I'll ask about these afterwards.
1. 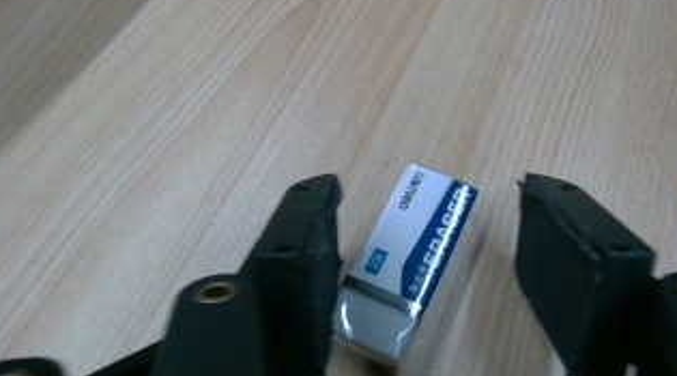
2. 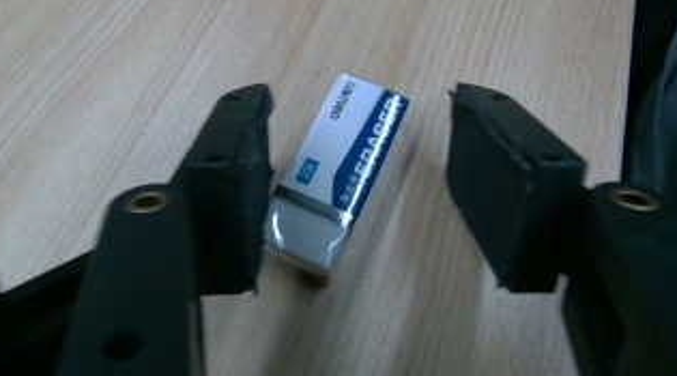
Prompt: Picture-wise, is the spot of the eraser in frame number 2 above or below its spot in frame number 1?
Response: above

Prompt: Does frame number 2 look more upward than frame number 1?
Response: no

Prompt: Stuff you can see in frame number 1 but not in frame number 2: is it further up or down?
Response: up

